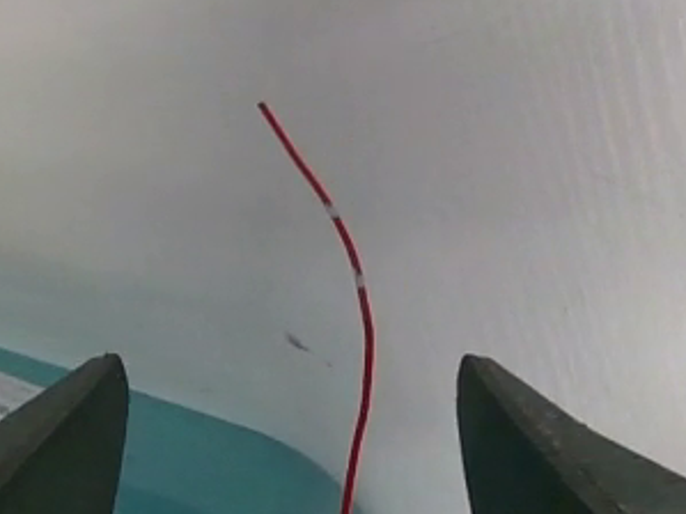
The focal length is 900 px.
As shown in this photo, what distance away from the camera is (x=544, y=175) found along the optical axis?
0.210 m

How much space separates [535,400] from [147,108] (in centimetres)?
14.7

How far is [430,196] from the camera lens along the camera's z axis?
21.9 centimetres

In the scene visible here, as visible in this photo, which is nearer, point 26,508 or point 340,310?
point 26,508

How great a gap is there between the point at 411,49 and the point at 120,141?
0.270ft

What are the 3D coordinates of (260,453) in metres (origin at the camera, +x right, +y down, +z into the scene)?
(-0.024, 0.056, 0.256)

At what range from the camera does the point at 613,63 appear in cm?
19.8

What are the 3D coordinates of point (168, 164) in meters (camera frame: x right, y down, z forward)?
(-0.046, -0.024, 0.236)

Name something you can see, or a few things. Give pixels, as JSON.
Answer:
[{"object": "single red strand", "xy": [368, 356]}]

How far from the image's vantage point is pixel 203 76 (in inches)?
8.89

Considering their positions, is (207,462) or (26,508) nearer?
(26,508)

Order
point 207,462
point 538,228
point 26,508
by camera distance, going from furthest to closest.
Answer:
1. point 207,462
2. point 538,228
3. point 26,508

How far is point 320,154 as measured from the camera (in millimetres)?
224

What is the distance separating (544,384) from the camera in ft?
0.741

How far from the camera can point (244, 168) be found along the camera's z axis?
231mm

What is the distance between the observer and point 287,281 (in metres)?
0.237

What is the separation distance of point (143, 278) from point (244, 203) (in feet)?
0.131

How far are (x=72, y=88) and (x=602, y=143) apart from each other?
13.6cm
